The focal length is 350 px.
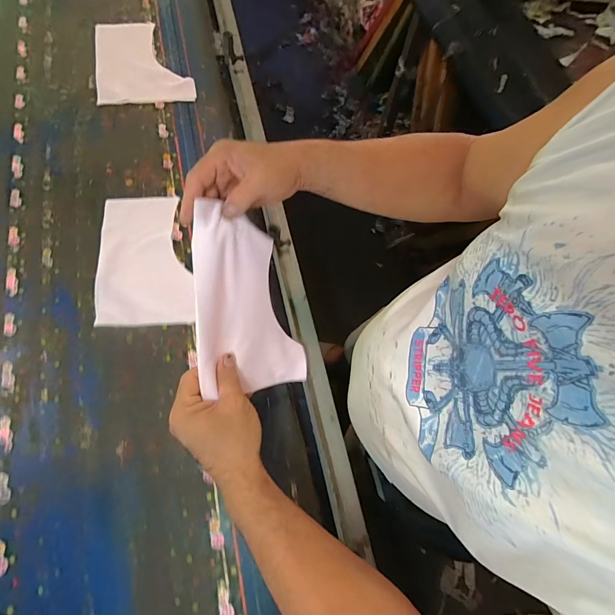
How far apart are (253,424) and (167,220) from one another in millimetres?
401

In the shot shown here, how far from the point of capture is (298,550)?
0.325 metres

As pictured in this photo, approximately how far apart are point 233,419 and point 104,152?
22.39 inches

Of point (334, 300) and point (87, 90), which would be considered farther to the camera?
point (334, 300)

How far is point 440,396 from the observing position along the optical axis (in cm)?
33.7

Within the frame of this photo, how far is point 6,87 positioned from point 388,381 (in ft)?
2.973

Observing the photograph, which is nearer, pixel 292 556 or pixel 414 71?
pixel 292 556

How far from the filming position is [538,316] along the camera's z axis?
0.238m

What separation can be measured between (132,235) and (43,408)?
11.35 inches

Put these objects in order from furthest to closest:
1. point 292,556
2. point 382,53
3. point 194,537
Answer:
point 382,53
point 194,537
point 292,556

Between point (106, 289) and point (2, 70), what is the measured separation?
1.832 ft

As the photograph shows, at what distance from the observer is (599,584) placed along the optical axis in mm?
193

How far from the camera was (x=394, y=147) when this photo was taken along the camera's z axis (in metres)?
0.422

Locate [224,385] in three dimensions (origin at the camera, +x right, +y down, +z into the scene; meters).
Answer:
(-0.092, 0.086, 0.387)

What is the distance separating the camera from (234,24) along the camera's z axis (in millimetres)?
816

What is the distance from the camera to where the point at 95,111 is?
68.1 cm

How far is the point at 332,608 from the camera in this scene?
295mm

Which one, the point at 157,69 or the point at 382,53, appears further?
the point at 382,53

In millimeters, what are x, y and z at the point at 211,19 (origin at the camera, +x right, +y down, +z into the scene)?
(-240, -717, 868)

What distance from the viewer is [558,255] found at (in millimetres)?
232

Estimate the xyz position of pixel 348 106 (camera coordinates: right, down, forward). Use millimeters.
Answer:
(240, -1189, 2066)

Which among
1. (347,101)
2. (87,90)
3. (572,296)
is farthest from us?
(347,101)

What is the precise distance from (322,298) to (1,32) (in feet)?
3.389
